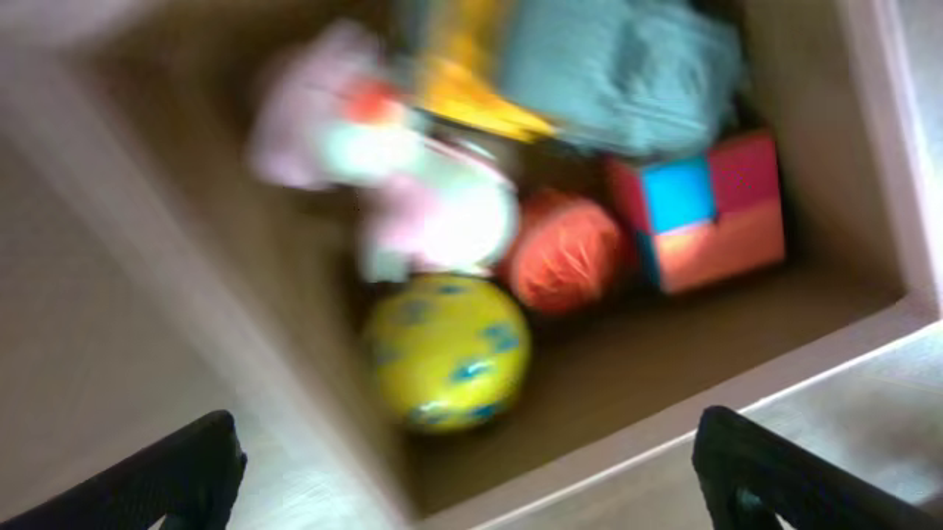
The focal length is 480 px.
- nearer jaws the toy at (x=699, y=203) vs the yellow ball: yellow ball
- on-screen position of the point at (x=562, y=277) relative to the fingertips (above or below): above
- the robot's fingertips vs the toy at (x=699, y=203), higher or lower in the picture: lower
